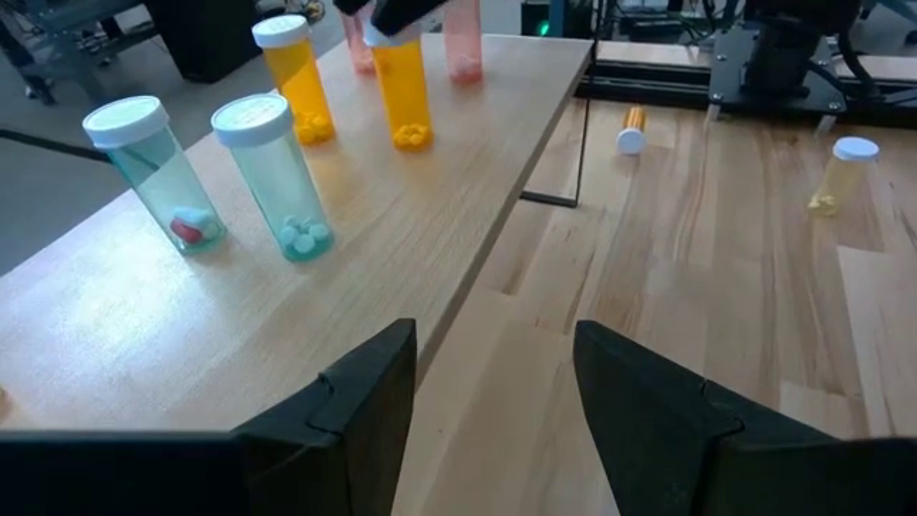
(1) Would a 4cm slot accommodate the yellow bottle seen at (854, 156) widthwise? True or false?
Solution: True.
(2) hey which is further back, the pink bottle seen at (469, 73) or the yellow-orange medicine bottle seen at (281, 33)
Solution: pink bottle
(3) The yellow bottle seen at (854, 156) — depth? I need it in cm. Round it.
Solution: 35
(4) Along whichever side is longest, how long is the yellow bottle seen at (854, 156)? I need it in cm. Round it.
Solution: 6
